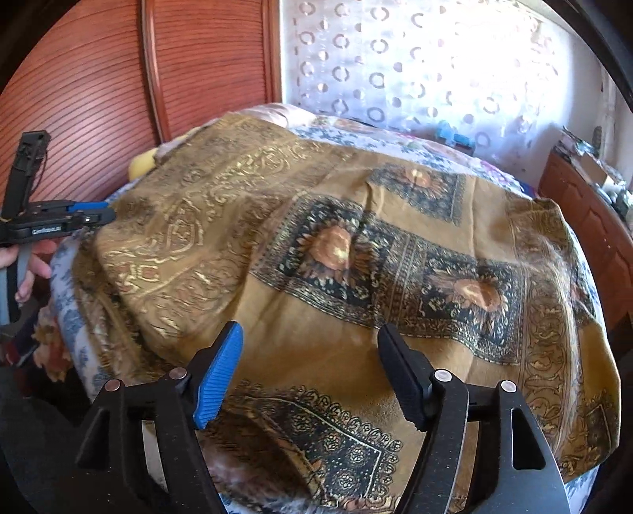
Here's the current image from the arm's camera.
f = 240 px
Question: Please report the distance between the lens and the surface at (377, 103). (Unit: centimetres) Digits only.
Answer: 162.5

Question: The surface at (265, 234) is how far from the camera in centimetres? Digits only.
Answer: 17.4

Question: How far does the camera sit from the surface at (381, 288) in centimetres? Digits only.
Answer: 14.6

